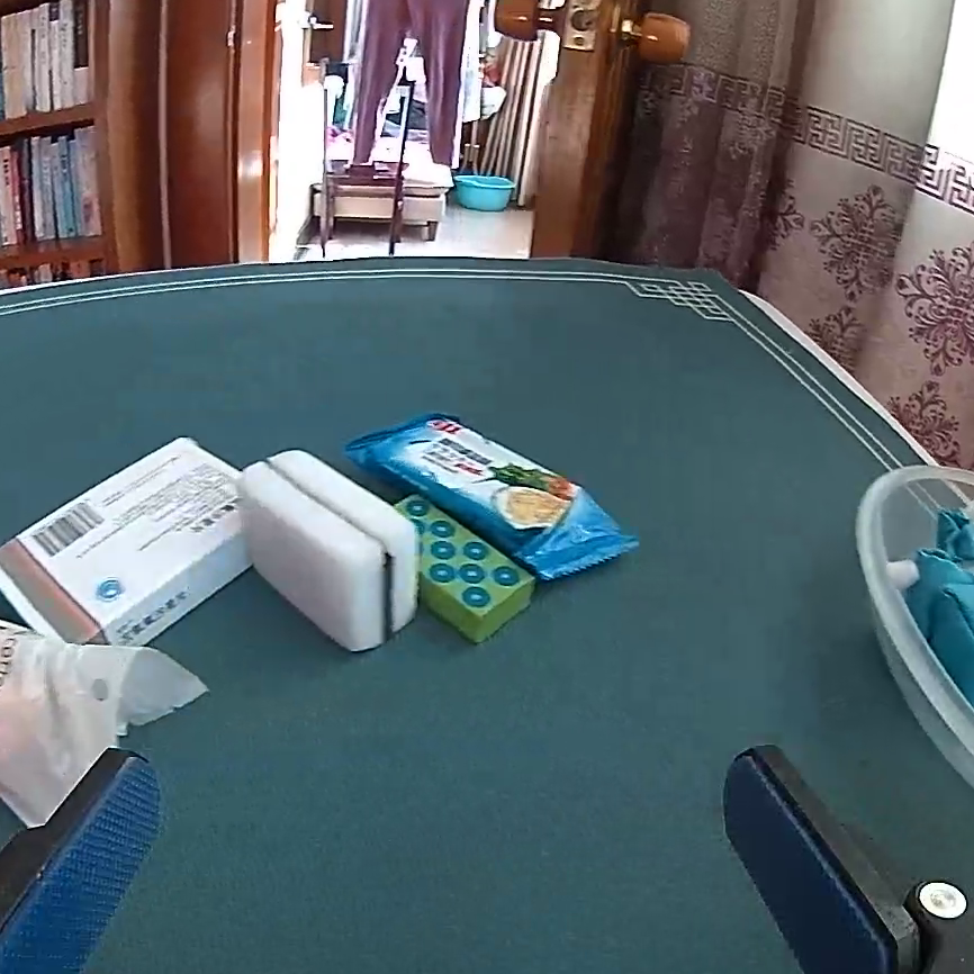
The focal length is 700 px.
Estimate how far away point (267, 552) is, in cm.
23.0
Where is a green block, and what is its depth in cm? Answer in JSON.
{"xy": [465, 573], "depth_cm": 23.9}
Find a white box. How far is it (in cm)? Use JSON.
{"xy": [116, 550], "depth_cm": 22.1}
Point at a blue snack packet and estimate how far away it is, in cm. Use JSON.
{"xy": [493, 505], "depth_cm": 25.6}
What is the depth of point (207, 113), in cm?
106.2
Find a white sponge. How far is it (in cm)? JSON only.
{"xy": [330, 561], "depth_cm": 20.2}
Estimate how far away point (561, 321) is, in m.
0.44
